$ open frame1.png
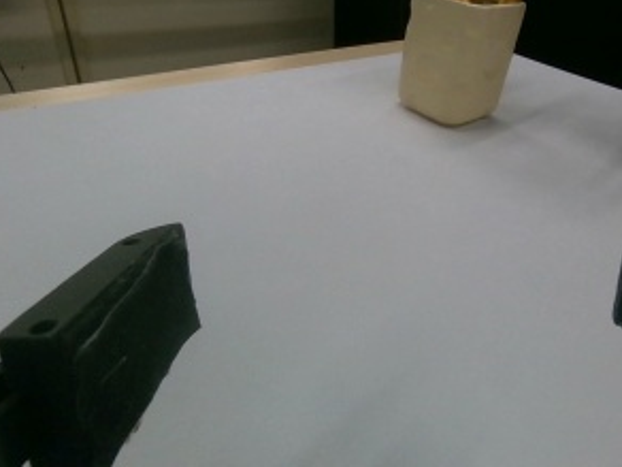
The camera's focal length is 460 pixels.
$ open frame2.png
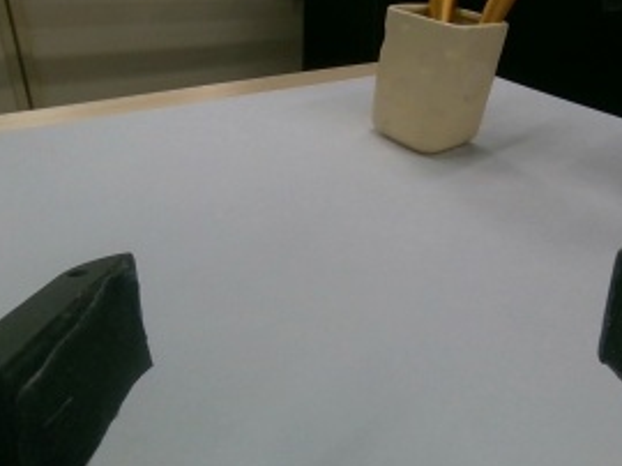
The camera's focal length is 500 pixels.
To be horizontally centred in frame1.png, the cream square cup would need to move left.
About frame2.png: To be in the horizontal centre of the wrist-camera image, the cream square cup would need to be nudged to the left.
